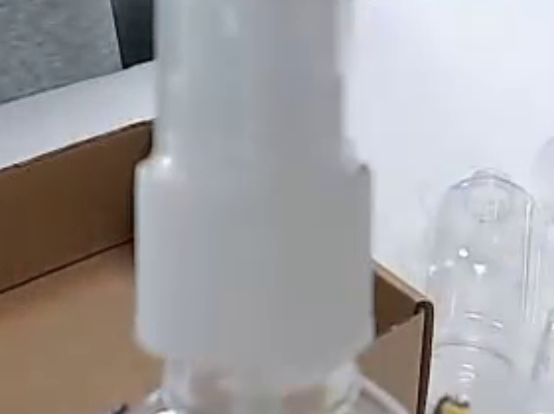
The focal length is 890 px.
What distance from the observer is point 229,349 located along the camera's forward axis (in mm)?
89

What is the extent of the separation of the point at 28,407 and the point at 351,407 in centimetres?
21.7

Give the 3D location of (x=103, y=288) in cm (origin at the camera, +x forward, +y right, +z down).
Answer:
(34.6, -6.8, 3.2)

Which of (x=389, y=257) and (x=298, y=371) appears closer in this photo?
(x=298, y=371)

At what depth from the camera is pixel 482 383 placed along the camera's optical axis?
0.293 m

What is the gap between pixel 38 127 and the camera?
47.0 centimetres

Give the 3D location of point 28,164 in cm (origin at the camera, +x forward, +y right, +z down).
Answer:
(33.4, -9.4, -1.6)

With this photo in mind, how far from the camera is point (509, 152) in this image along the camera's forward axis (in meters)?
0.415

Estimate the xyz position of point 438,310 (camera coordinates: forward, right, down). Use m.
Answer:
(0.324, 0.058, 0.038)

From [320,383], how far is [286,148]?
26 mm

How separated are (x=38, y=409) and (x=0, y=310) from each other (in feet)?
0.191

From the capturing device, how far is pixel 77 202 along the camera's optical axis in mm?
349

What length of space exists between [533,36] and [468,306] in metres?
0.246

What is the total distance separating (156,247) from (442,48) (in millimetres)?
450

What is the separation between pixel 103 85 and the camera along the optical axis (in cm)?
50.5

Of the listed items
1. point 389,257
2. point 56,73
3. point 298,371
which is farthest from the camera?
point 56,73

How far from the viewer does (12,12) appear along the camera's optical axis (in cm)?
47.7

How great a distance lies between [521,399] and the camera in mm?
287

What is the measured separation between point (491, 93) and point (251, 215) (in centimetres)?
40.0

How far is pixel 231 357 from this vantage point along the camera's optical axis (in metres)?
0.090

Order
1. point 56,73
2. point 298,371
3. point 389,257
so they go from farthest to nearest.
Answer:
point 56,73 → point 389,257 → point 298,371
